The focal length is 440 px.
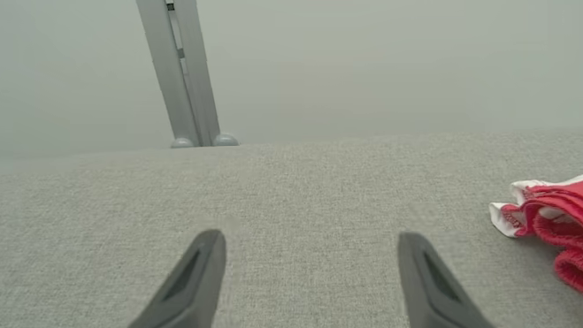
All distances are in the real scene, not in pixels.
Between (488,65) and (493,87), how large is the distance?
3.8cm

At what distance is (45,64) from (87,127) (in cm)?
10.8

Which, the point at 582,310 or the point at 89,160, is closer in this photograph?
the point at 582,310

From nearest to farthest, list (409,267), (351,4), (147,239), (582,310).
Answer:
(409,267) < (582,310) < (147,239) < (351,4)

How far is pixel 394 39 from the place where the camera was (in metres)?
0.644

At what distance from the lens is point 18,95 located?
680mm

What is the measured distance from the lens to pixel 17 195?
0.344 metres

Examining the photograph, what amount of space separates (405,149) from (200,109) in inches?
16.33

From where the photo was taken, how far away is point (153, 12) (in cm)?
62.6

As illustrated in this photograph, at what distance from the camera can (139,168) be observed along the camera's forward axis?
37.8cm

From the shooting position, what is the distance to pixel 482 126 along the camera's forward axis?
709 millimetres

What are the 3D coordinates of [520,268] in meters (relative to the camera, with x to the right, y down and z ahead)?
(0.129, 0.059, 0.239)

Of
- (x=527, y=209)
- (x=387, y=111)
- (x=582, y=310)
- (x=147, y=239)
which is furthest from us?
(x=387, y=111)

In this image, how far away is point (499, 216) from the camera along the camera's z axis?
275 mm

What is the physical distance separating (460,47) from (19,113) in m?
0.682

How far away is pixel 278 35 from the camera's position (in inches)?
25.26

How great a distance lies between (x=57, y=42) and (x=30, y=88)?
0.092 meters

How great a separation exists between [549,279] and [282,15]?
0.503m

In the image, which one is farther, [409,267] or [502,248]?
[502,248]

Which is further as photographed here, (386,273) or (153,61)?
(153,61)

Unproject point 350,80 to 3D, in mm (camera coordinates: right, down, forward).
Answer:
(90, -124, 675)

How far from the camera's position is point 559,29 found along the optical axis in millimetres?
636

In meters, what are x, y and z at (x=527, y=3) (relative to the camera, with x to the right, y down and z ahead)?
(0.327, -0.222, 0.618)
